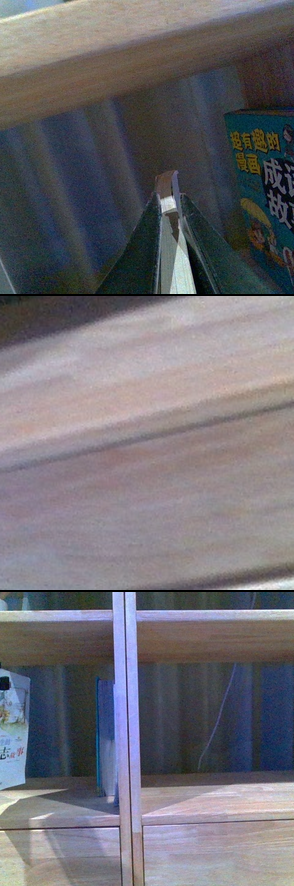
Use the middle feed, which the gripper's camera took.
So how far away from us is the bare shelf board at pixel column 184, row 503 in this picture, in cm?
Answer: Approx. 37.6 cm
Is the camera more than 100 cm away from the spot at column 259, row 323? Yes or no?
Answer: No
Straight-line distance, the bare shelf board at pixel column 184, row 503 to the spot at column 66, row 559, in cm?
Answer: Approx. 10.1 cm
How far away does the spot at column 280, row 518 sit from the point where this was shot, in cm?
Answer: Approx. 38.7 cm
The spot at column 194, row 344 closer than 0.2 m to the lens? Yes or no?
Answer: No
